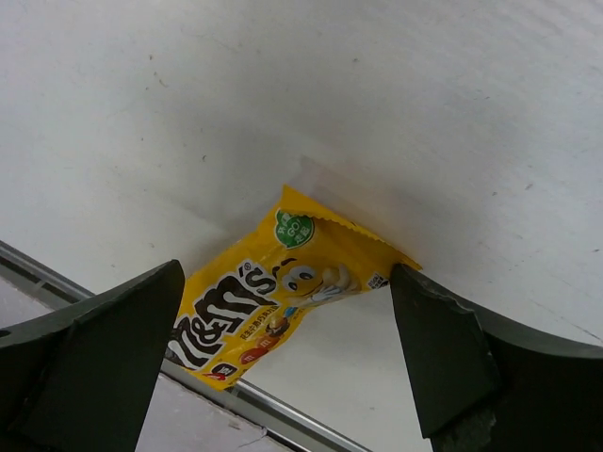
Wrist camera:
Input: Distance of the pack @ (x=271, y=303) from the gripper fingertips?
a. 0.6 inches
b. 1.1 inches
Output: a
